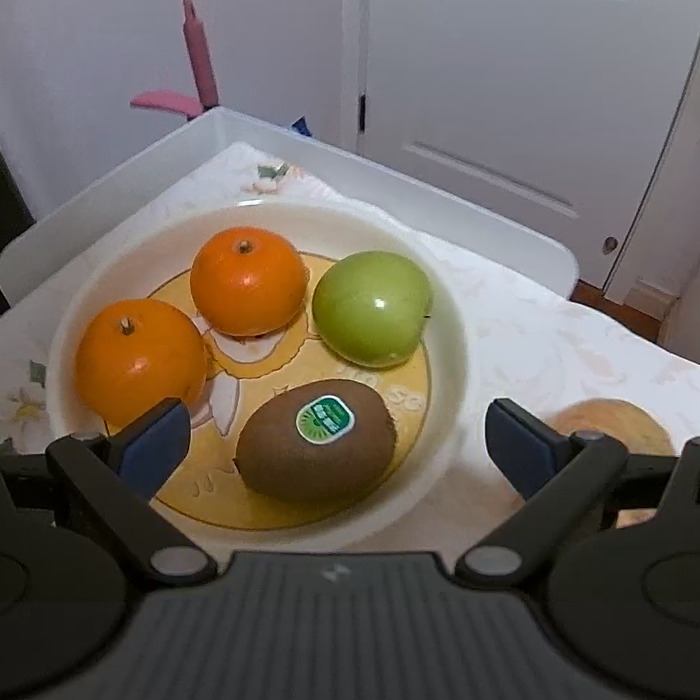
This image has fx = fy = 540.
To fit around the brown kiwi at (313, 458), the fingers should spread 6.4 centimetres.
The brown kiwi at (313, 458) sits 19.2 centimetres from the camera.
